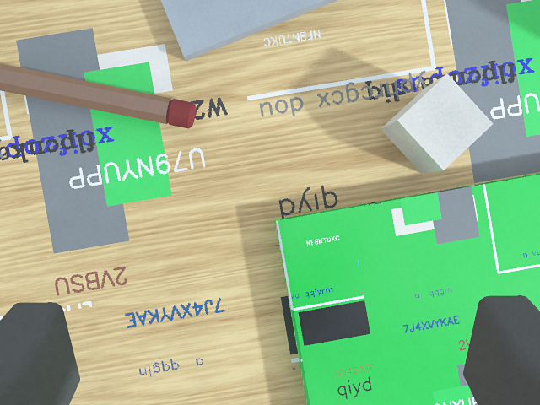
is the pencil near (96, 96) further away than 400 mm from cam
no
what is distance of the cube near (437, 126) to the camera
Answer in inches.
6.9 in
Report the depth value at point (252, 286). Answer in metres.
0.200 m
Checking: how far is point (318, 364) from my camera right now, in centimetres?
19.1 cm
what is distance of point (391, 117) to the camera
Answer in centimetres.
20.0 cm
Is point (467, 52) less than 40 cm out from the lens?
yes
